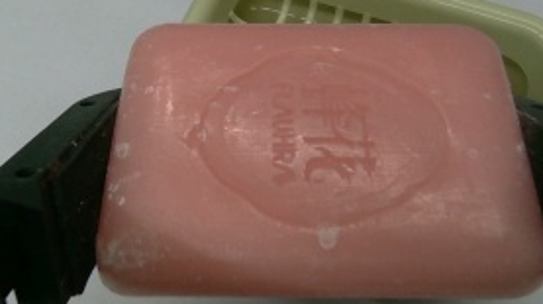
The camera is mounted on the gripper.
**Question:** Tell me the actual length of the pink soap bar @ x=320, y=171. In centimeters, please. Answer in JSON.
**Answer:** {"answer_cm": 7.2}

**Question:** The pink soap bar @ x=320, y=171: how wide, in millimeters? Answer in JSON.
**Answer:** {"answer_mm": 47}

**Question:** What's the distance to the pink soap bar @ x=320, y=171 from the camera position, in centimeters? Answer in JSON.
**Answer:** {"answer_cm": 7.0}

